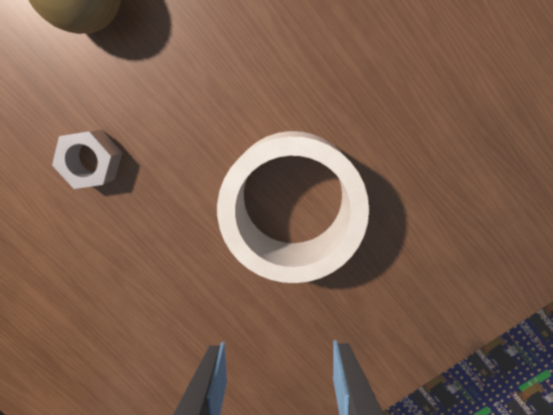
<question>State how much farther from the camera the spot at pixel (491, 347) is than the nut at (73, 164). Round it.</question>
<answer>94 centimeters.</answer>
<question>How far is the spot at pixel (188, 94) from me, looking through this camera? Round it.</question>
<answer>30 centimeters.</answer>
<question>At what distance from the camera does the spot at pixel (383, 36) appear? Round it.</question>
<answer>28 centimeters.</answer>
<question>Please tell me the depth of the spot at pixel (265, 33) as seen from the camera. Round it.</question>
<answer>28 centimeters.</answer>
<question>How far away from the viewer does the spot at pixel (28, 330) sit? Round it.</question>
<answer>35 centimeters.</answer>
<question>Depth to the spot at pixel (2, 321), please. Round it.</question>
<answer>35 centimeters.</answer>
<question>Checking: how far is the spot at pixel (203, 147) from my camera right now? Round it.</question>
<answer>31 centimeters.</answer>
